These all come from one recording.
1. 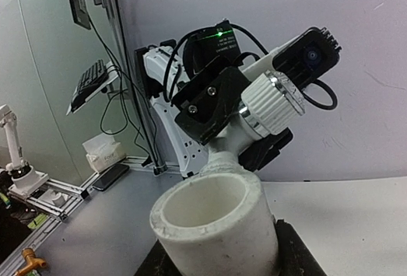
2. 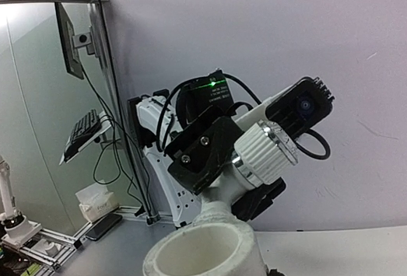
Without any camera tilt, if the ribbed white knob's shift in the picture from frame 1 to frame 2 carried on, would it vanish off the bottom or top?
Bottom.
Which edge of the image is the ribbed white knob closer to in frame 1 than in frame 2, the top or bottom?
Top.
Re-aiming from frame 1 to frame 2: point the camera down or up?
Up.
